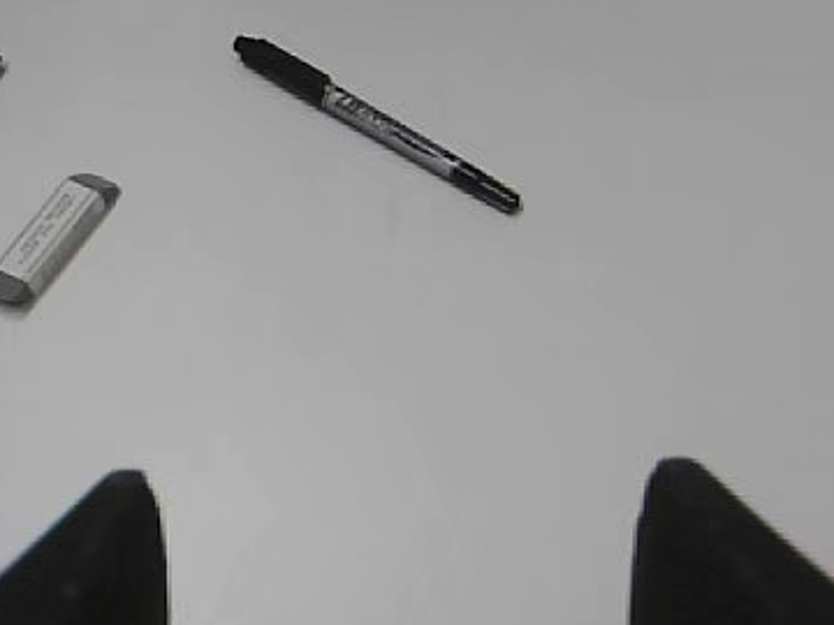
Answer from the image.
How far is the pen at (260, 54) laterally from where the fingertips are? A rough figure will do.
0.05 m left
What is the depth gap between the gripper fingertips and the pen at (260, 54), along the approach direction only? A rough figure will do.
0.36 m
